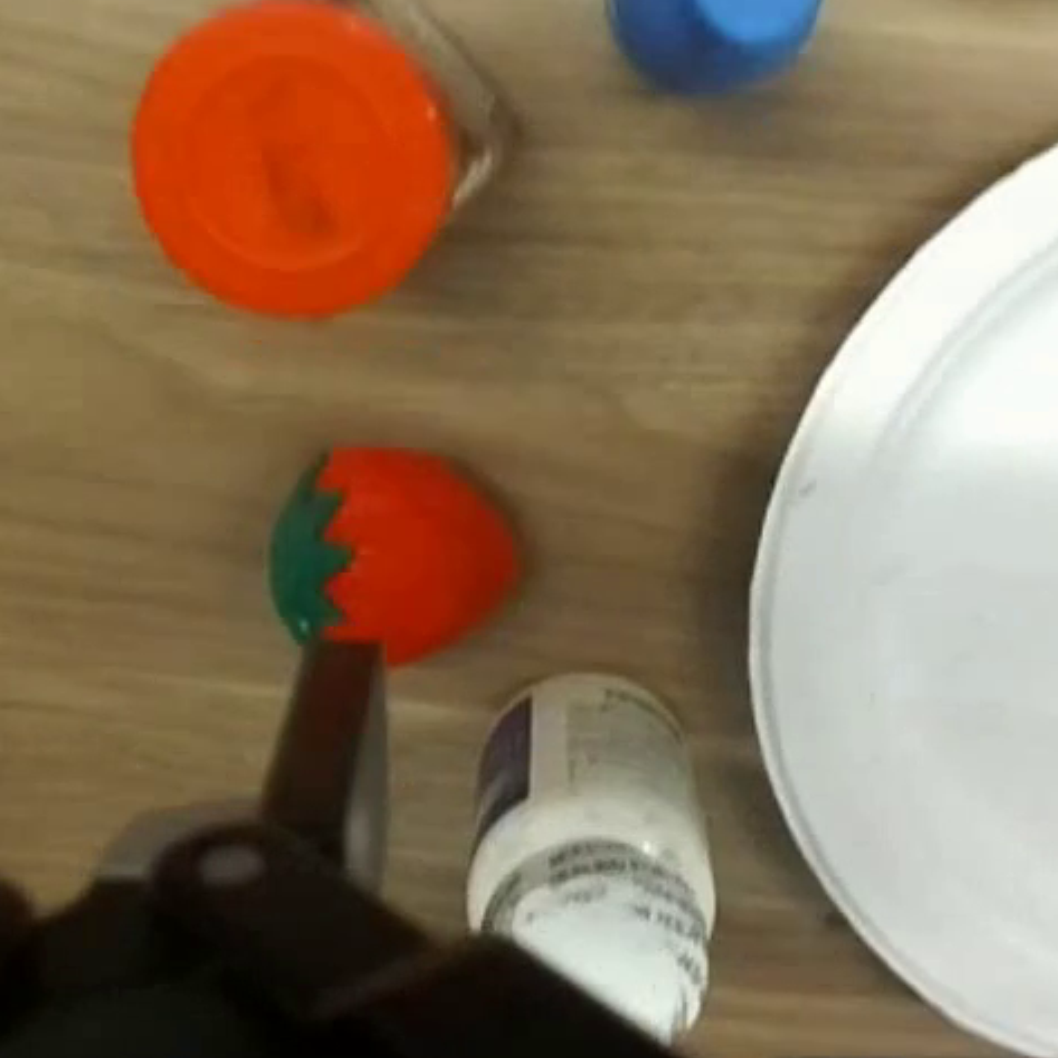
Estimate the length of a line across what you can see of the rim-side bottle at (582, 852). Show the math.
True span ≈ 4.4 cm
Edges: (475, 840), (713, 867)
Span in the image = √((713 − 475)² + (867 − 840)²) = 240 px
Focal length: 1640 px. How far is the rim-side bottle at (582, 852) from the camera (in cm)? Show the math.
Distance from the camera = focal length × true span / span in the image = 1640 × 4.4 / 240 = 30.1 cm
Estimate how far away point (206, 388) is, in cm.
34.3
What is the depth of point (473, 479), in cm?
34.6
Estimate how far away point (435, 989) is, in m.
0.094
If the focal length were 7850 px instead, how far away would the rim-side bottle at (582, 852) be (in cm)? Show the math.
Distance from the camera = focal length × true span / span in the image = 7850 × 4.4 / 240 = 143.9 cm
